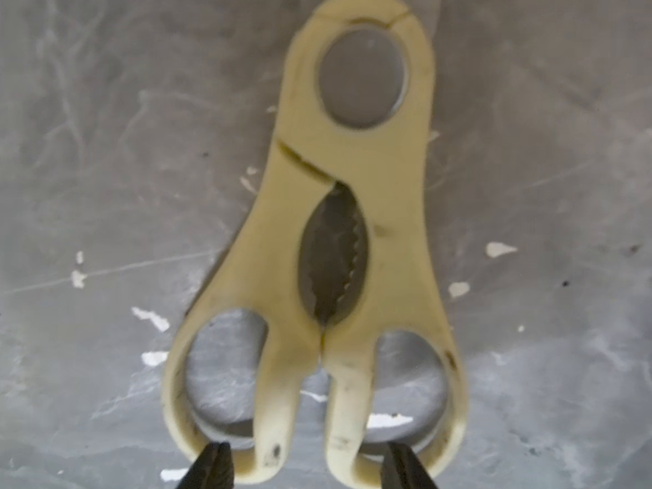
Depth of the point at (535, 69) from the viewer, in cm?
7.7 centimetres
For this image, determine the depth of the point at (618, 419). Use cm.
12.1 centimetres
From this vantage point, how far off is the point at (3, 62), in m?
0.073 metres
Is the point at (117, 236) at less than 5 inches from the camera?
yes
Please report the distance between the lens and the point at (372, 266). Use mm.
82 millimetres
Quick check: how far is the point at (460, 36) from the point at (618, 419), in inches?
4.7 inches
